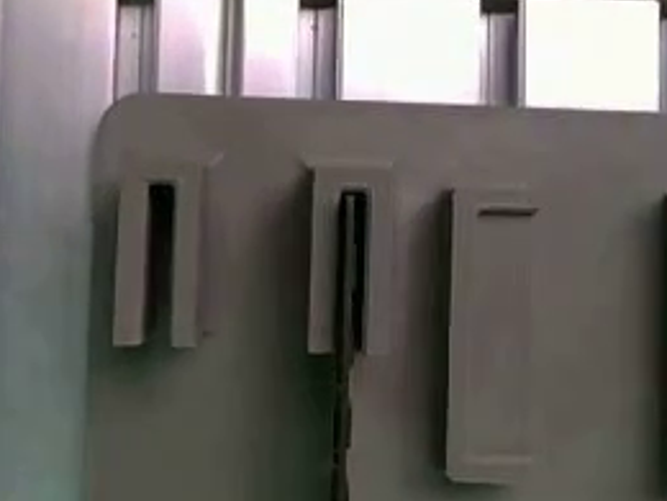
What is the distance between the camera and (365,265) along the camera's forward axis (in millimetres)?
191

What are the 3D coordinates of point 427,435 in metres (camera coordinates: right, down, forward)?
(0.019, 0.038, 0.217)

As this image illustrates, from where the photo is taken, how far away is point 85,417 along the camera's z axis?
21.3 centimetres

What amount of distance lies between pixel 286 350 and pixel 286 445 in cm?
2.0

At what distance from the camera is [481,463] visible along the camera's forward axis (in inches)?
8.10

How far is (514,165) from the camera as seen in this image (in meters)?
0.215

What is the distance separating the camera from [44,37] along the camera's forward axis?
21.3 centimetres

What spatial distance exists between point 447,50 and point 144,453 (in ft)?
0.350

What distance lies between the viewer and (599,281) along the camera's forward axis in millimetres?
218

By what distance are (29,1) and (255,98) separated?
5.4cm

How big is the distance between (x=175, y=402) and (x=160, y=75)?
0.069 meters

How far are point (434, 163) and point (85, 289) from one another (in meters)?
0.078

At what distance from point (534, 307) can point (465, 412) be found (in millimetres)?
28

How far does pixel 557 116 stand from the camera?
0.709ft

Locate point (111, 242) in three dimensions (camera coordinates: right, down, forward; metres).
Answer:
(-0.047, -0.002, 0.213)

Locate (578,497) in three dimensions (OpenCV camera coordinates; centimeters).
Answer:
(5.1, 5.1, 22.0)

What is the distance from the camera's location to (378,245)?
0.626 feet

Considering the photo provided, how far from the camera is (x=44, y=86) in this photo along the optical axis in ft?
0.701
